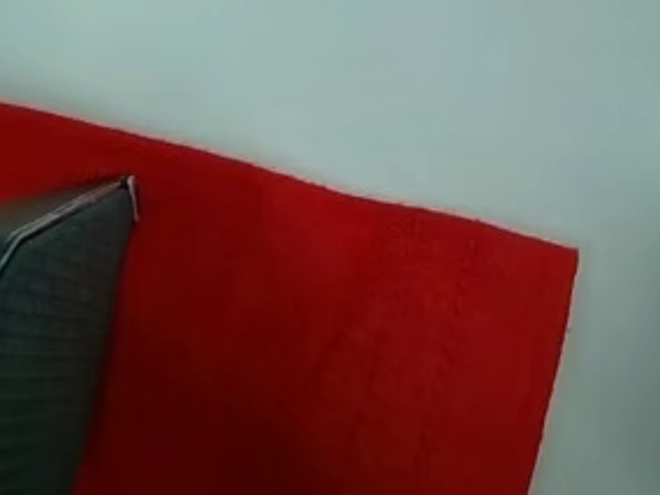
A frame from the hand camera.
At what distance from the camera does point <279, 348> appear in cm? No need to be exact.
~10 cm.
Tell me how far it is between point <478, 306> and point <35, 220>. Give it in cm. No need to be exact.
~5 cm.
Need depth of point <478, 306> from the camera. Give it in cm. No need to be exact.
~10 cm.
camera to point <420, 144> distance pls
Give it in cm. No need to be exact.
~10 cm.
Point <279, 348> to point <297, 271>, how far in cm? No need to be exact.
~1 cm.
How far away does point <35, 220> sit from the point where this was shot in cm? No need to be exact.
~8 cm.
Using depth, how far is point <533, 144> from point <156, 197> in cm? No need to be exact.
~4 cm.
